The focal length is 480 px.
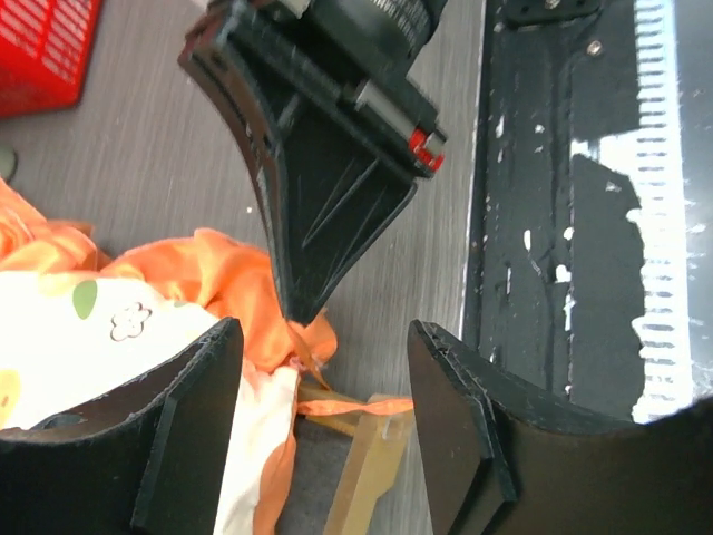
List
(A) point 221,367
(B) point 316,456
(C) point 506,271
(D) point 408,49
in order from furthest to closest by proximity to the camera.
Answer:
(C) point 506,271 → (B) point 316,456 → (D) point 408,49 → (A) point 221,367

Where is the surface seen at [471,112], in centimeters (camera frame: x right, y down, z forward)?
(9.3, -12.6, 39.0)

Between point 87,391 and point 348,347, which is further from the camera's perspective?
point 348,347

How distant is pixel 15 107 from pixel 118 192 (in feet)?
0.647

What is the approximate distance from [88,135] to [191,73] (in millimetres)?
405

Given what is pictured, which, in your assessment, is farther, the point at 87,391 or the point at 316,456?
the point at 316,456

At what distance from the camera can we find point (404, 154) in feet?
0.616

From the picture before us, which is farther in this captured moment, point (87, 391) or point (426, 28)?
point (87, 391)

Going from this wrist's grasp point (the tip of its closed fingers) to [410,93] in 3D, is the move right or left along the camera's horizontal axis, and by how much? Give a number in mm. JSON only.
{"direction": "right", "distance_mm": 28}

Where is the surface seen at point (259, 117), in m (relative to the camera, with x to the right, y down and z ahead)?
(-0.034, -0.052, 0.165)

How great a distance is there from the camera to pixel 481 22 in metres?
0.408

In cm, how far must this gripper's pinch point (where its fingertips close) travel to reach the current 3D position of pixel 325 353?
13.7

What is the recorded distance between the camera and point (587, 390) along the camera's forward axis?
315 millimetres

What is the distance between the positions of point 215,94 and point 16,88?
454mm

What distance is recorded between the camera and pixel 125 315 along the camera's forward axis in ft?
0.791

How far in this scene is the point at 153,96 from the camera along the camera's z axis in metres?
0.495

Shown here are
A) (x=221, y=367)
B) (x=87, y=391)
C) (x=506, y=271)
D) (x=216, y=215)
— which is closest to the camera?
(x=221, y=367)

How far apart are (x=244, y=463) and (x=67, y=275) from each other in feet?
0.518

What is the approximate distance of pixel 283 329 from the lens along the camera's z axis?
0.265 metres

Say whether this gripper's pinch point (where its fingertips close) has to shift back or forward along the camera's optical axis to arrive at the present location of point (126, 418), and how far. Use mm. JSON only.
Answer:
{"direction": "back", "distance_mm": 77}

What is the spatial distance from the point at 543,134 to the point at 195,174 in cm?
30.7

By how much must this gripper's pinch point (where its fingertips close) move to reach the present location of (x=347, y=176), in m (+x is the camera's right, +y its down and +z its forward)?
(0.004, -0.056, 0.045)

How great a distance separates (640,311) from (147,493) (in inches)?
13.10

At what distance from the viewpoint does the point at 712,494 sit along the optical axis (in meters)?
0.035

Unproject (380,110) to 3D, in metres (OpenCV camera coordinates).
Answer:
(0.009, -0.057, 0.175)

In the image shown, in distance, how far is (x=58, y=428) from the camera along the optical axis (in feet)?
0.214

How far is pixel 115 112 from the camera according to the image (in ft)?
1.658
